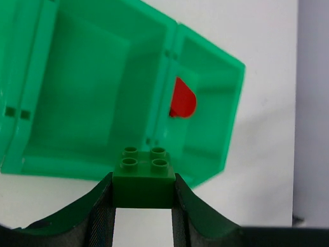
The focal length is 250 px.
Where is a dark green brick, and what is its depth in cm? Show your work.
Position in the image: (143, 175)
Opposite edges: (113, 177), (175, 177)
Apparent size = 175 - 113 = 62 px
True size ≈ 3.1 cm
Depth = focal length × true size / apparent size = 250 × 3.1 / 62 = 12.5 cm
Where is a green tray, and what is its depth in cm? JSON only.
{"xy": [79, 164], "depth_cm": 24.8}
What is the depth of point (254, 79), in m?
0.452
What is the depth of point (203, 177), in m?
0.333
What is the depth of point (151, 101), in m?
0.243
